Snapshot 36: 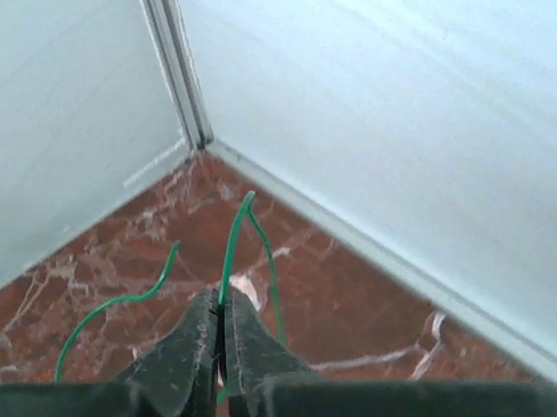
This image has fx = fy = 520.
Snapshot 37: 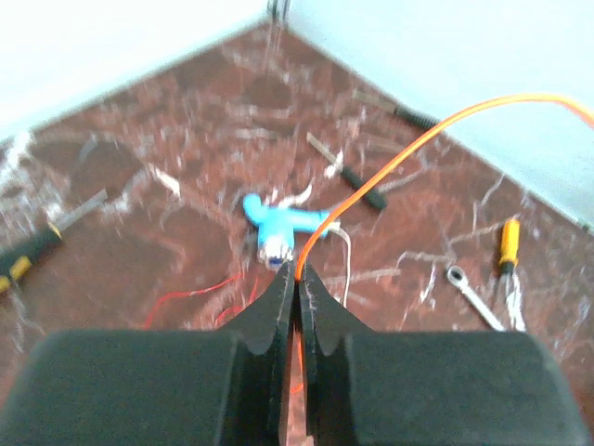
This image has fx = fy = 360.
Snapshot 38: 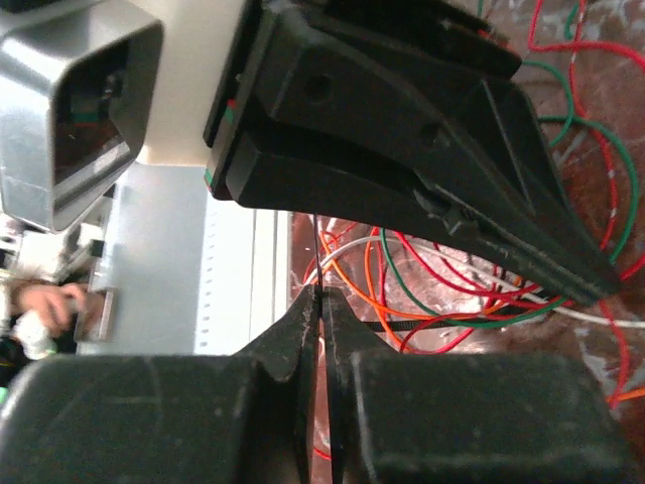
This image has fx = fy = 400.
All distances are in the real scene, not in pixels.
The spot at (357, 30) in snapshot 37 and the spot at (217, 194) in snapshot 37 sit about 39.4 centimeters from each other.
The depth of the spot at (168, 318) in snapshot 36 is 56.6 centimeters.
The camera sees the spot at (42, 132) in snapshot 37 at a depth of 40.7 centimeters.
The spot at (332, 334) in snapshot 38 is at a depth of 9.3 centimeters.
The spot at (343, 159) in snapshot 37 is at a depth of 48.6 centimeters.
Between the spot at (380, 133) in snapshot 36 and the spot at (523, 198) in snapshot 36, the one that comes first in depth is the spot at (523, 198) in snapshot 36.
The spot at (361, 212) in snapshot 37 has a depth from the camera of 44.6 centimeters.
